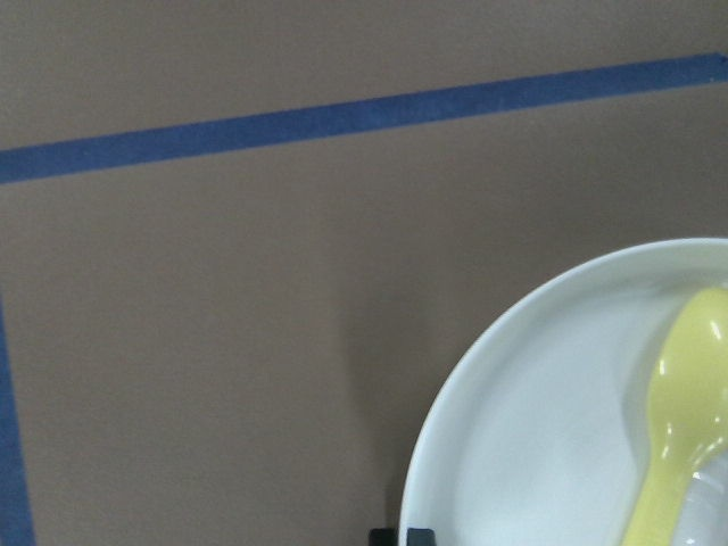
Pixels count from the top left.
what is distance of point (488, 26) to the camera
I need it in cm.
16.6 cm
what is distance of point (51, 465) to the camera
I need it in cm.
15.6 cm
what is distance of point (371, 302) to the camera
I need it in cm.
16.3 cm
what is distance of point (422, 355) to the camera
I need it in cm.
16.4 cm
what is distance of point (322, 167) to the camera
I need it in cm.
16.2 cm
